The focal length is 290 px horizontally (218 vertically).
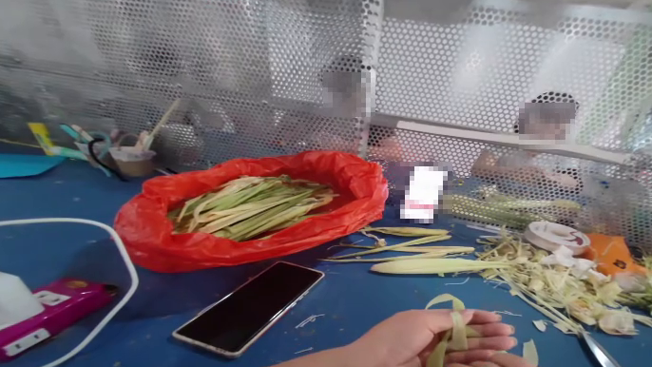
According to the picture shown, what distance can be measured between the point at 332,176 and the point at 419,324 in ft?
1.404

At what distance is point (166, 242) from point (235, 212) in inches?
6.30

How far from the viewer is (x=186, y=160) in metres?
0.938

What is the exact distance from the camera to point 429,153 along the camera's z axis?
4.163 ft

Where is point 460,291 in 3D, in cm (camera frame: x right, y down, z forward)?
(19.3, 20.8, 37.2)

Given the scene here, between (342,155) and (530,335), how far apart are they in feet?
1.562

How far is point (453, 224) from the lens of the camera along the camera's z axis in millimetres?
594

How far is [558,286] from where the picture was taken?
0.336m

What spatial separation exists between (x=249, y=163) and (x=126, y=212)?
0.271m

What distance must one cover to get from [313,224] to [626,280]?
1.670 ft

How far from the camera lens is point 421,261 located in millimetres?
434

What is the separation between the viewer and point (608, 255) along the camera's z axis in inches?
14.53

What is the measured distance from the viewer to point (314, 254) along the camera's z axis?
0.472 meters

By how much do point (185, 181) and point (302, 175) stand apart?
0.205 metres

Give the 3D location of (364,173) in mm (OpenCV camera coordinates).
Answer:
(68, -22, 517)

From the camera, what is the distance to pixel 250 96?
5.243 ft

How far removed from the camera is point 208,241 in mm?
349

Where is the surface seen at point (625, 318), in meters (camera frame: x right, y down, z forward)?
(0.393, 0.231, 0.270)
